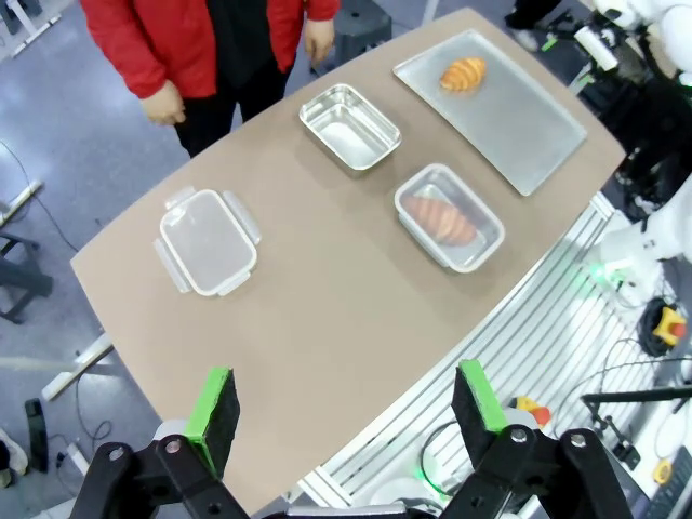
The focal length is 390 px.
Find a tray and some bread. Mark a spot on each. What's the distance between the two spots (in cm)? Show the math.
Tray: at (513, 121), depth ≈ 80.2 cm
Bread: at (438, 216), depth ≈ 69.5 cm
Gap in the image plane ≈ 32.3 cm
Depth gap = 80.2 − 69.5 = 10.7 cm
Distance = √(gap in the image plane² + depth gap²) = √(32.3² + 10.7²) = 34.0 cm
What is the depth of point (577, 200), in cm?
76.0
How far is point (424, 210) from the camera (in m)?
0.708
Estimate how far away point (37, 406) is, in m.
1.314
